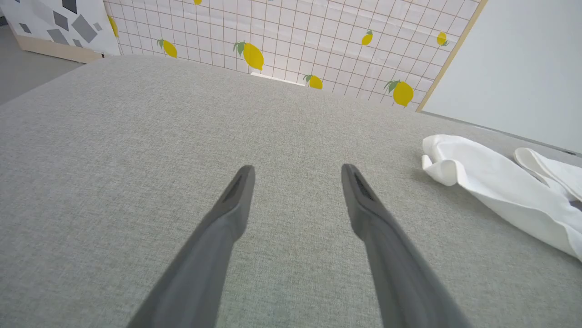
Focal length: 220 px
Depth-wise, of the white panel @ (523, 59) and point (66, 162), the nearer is point (66, 162).
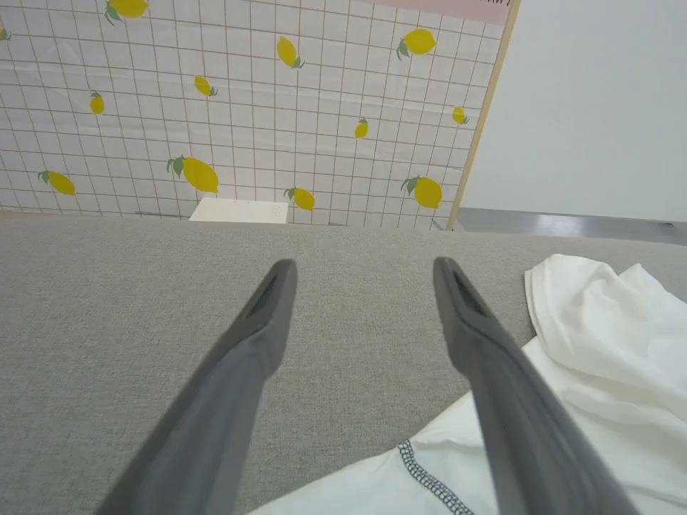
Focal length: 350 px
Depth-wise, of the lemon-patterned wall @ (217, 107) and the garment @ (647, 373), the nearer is the garment.
